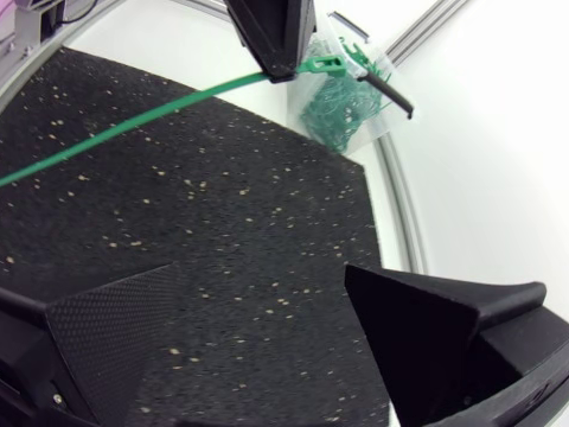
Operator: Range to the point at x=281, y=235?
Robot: 33.0 centimetres
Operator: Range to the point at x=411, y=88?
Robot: 59.9 centimetres
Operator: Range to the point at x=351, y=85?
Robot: 35.8 centimetres
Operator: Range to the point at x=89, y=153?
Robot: 23.1 centimetres
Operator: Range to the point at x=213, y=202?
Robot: 29.8 centimetres
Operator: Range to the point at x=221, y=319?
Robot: 24.5 centimetres
